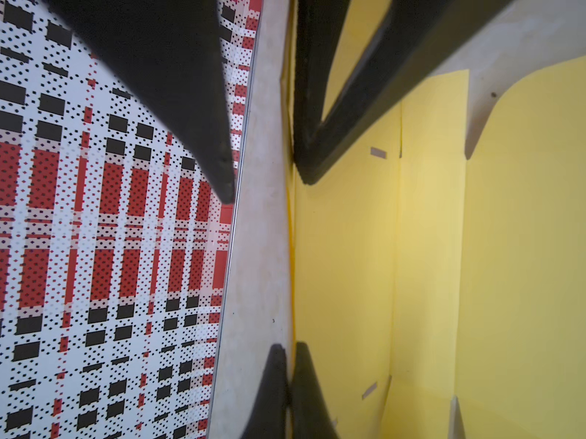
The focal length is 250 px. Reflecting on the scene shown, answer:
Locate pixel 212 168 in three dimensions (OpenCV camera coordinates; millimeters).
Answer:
(-20, -12, 60)

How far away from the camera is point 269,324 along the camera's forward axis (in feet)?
1.025

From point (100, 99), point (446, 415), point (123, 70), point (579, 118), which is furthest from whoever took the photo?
point (100, 99)

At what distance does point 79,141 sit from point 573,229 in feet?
1.578

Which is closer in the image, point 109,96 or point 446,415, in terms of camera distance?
point 446,415

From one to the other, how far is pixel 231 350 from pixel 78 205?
11.29 inches

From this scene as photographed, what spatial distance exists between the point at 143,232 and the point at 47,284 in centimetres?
12.2

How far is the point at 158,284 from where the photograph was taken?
403mm

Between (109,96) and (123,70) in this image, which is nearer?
(123,70)

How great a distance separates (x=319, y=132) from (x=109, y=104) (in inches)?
15.38

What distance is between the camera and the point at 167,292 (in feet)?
1.355

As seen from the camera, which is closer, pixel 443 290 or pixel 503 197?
pixel 503 197

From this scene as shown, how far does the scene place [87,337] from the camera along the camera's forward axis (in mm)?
346

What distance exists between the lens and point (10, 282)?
0.955 ft

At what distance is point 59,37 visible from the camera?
0.298 metres

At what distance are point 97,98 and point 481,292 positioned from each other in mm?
463

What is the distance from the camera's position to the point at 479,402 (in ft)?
0.509

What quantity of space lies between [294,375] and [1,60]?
433 mm

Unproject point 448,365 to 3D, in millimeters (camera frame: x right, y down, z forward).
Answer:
(105, 92, 170)

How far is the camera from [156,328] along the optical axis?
0.406 meters

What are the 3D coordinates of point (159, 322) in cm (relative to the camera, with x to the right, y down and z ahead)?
(-22.1, 15.8, 40.8)

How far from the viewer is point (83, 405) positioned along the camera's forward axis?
0.349 meters

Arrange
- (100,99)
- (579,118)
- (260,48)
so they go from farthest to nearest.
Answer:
(260,48), (100,99), (579,118)
